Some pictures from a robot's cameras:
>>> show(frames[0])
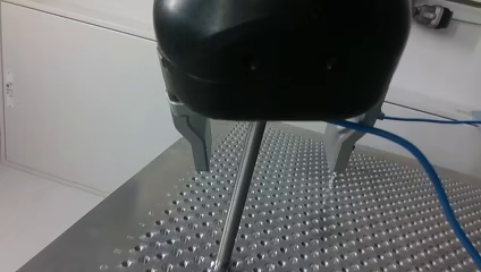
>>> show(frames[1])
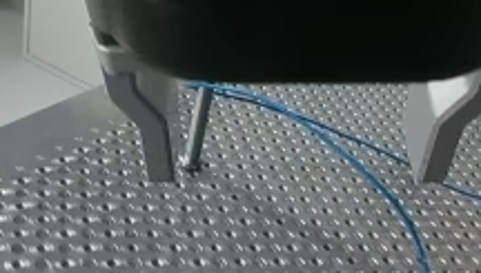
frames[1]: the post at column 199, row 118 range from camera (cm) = 51
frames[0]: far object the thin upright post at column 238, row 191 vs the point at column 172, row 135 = point at column 172, row 135
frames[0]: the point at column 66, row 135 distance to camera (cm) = 141
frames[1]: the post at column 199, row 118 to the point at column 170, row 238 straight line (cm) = 10
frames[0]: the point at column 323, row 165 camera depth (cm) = 56
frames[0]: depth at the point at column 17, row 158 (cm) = 150
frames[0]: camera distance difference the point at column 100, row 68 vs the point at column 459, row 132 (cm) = 18
